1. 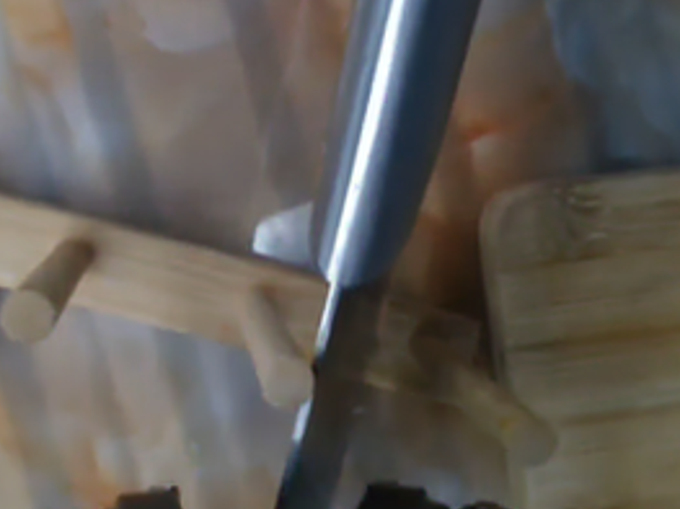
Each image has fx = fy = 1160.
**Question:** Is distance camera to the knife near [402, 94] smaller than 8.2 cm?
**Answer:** no

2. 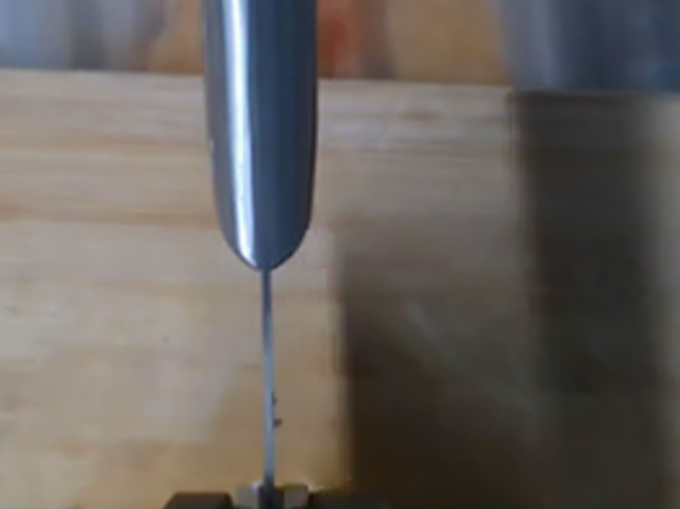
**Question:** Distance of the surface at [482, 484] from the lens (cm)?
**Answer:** 29.6

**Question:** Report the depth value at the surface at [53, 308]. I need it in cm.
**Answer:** 29.8

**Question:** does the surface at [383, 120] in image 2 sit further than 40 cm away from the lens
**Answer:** no

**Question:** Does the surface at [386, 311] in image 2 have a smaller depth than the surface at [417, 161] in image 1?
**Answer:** no

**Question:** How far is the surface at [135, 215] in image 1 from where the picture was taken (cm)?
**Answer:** 28.9

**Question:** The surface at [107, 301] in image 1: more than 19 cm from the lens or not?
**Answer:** yes

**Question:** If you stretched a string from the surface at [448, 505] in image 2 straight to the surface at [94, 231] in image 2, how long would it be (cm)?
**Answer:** 11.3

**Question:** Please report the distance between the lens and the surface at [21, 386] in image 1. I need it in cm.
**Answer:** 28.9

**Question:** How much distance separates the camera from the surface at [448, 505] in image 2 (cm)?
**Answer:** 29.6

